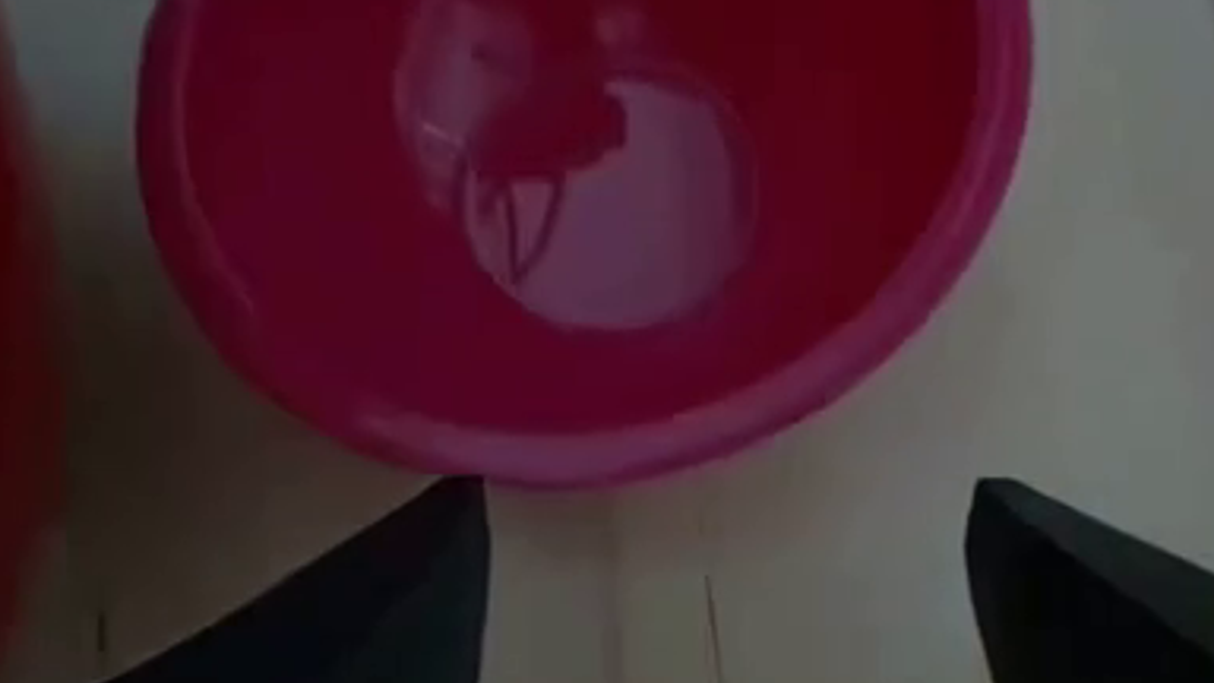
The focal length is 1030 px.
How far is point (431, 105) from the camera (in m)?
0.174
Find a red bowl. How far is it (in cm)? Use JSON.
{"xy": [583, 102], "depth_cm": 17.7}
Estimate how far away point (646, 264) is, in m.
0.167
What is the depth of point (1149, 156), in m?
0.171
